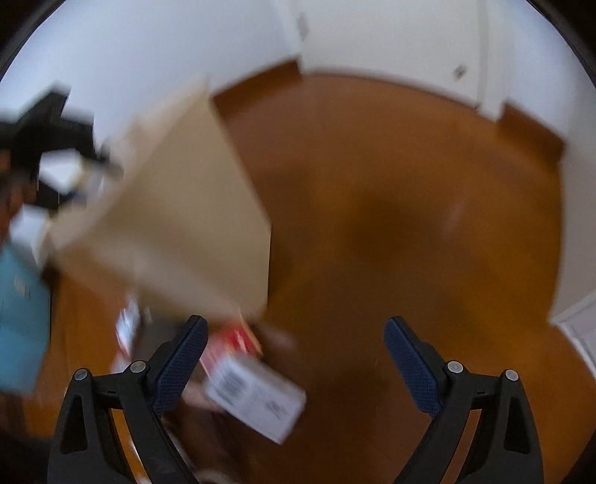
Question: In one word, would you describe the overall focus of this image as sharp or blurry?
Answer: Blurry

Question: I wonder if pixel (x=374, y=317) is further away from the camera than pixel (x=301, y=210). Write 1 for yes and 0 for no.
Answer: 0

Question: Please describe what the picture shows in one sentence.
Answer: The picture shows a blurred indoor view past two dark gripper fingers, with a large beige container at the left, some small packages below it, and a glossy brown floor leading to a white door.

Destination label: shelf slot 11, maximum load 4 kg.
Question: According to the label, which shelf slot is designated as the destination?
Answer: The designated destination is shelf slot 11.

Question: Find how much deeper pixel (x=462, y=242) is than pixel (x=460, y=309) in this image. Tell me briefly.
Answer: The camera's distance to pixel (x=462, y=242) is greater than its distance to pixel (x=460, y=309) by 42 mm.

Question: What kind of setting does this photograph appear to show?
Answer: The photograph appears to show the interior of a room with white walls.

